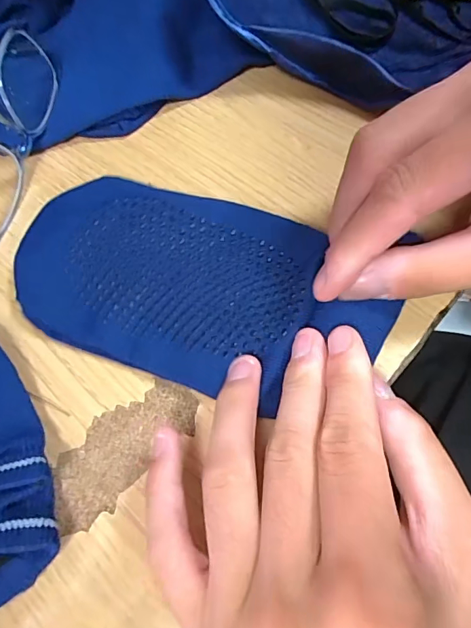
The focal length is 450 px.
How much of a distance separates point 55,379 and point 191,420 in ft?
0.208

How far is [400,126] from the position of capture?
0.487ft

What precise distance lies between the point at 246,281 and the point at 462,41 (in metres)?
0.167

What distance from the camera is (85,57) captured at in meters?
0.257

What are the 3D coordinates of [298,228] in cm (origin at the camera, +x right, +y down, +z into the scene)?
(2.8, -3.8, 19.5)

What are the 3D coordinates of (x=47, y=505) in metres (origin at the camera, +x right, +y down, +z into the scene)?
(-0.070, 0.071, 0.165)

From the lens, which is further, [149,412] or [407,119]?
[149,412]

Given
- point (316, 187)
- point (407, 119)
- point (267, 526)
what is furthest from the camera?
point (316, 187)

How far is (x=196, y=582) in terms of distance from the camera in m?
0.134

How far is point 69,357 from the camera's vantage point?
19.8cm

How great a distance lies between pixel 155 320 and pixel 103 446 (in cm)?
5.6

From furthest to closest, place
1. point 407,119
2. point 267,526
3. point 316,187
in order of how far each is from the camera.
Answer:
1. point 316,187
2. point 407,119
3. point 267,526

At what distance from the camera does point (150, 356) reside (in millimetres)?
189

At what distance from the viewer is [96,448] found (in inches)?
7.12

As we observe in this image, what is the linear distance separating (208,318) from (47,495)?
9.2cm

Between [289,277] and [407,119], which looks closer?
[407,119]

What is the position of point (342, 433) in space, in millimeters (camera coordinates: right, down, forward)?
(32, 36, 134)

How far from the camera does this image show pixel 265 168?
0.231 metres

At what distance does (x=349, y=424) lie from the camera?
5.33 inches

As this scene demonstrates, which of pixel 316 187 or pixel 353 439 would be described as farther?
pixel 316 187

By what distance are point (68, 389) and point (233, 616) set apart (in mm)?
112

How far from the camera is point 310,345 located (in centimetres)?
16.6

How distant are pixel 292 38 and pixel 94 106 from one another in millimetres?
112
